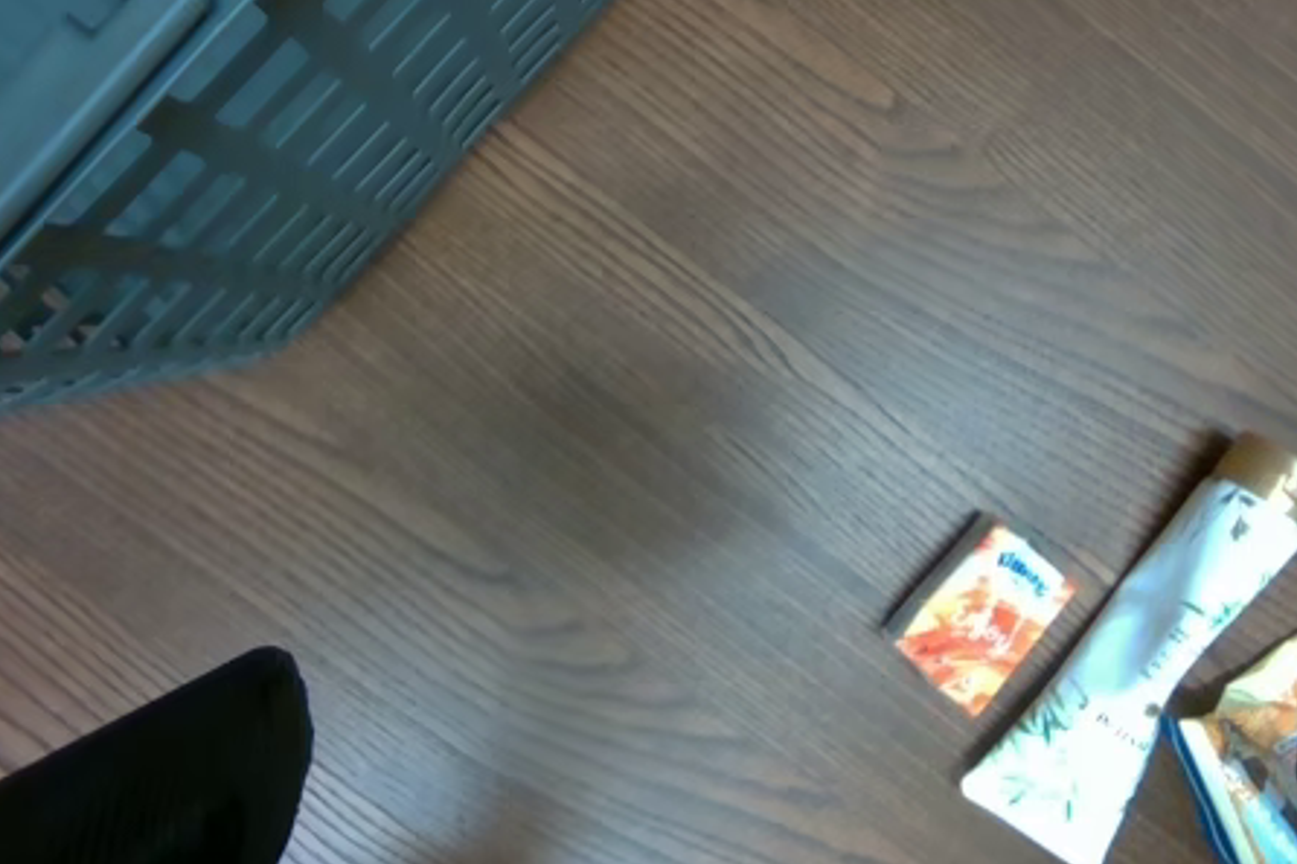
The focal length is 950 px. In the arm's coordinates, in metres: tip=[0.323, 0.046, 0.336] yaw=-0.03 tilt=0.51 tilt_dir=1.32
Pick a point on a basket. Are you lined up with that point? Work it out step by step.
Basket: at (190, 74)
Going straight down, the gripper lands at: (703, 473)
Error right in the image: about -0.117 m
Error up in the image: about 0.102 m
Image right, in the arm's axes = (cos(yaw), sin(yaw)) = (cos(-0.03), sin(-0.03)) = (1.000, -0.030)
Image up, in the arm's axes = (-sin(yaw), cos(yaw)) = (0.030, 1.000)
Move = error right * image right + error up * image up = -0.117 * (1.000, -0.030) + 0.102 * (0.030, 1.000) = (-0.114, 0.106) m
Target = tip + move = (0.323, 0.046) + (-0.114, 0.106) = (0.209, 0.152) m
Distance to move = sqrt((-0.114)^2 + 0.106^2) = 0.156 m
Lined up (within 0.02 m)? 0.156 >= 0.02, so no
